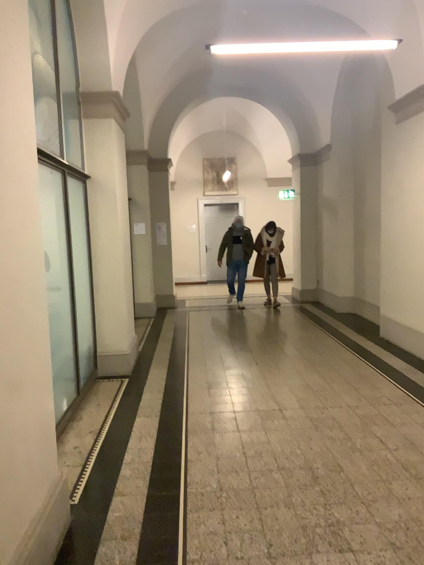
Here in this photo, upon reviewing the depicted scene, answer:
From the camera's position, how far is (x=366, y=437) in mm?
3465

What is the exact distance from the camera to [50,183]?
149 inches

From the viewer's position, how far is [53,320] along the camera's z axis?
384 cm

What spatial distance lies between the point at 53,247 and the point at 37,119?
103 cm

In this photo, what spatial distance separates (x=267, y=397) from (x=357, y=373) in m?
1.14

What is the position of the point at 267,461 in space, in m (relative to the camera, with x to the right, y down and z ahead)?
(0.38, 1.24, 3.17)

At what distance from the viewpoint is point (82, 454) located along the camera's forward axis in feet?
10.9

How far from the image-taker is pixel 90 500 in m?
2.75

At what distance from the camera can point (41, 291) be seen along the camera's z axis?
2137mm

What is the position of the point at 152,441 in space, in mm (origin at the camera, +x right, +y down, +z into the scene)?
(-438, 1232, 3512)

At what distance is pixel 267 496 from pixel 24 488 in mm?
1411

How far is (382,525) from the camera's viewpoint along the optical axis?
2455 mm

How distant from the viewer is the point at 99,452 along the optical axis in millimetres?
3367

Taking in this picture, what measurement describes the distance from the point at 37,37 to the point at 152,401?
315cm

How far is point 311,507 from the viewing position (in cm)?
263

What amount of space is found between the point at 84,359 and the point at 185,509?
2531 mm

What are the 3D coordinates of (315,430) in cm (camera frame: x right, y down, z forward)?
(80, 118, 361)
